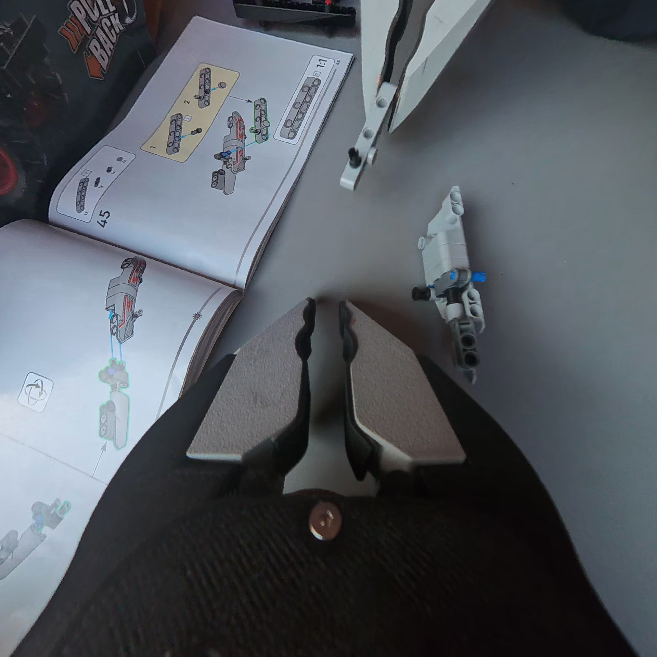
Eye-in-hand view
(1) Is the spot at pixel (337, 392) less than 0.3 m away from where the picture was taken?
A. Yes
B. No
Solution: A
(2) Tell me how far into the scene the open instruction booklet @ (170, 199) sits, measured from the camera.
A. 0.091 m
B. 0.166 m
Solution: B
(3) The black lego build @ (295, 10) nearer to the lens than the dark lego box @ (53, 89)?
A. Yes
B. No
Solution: B
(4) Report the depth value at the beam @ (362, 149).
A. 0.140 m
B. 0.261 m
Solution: A
